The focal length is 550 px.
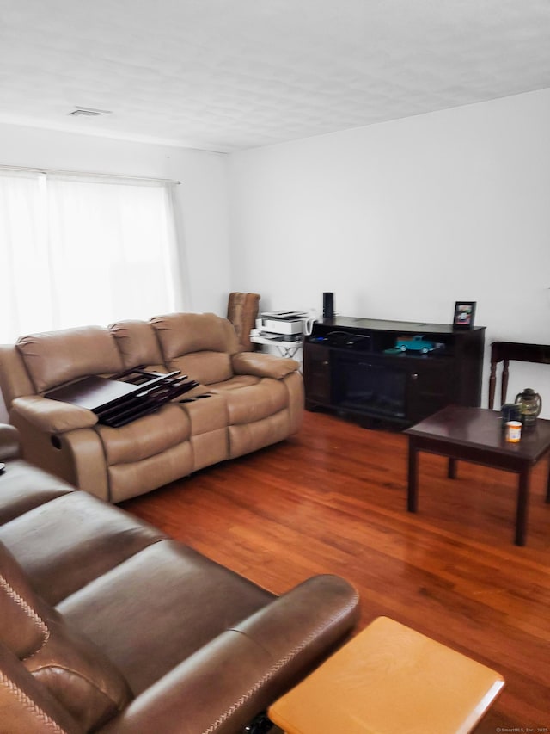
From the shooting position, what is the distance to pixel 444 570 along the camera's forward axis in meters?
2.36

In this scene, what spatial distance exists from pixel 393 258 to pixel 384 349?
2.55 ft

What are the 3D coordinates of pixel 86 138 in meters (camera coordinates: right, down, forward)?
(-1.50, -1.81, 4.38)

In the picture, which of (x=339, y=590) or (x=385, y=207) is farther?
(x=385, y=207)

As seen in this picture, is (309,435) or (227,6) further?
(309,435)

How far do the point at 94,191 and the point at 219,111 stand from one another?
1.34 meters

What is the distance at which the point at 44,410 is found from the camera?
114 inches

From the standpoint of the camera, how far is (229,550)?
2.59 meters

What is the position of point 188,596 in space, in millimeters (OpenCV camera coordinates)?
(-245, 651, 1562)

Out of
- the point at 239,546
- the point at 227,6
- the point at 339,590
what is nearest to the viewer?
the point at 339,590

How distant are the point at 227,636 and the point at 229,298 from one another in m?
4.63

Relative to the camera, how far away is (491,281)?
3.94 metres

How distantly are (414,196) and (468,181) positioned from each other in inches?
17.0

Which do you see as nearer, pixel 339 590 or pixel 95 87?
pixel 339 590

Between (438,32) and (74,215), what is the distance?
300 cm

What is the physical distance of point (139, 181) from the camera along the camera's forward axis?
4.72 metres

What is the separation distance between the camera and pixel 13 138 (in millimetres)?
3969

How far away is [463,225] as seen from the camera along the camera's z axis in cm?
399

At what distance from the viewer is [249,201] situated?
5.39 meters

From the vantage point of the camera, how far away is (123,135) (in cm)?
446

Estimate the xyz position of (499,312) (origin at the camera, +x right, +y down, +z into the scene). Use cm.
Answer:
(161, -39, 393)

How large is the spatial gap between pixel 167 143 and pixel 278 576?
3909 millimetres

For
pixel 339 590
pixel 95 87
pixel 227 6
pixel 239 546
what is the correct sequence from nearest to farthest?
1. pixel 339 590
2. pixel 227 6
3. pixel 239 546
4. pixel 95 87
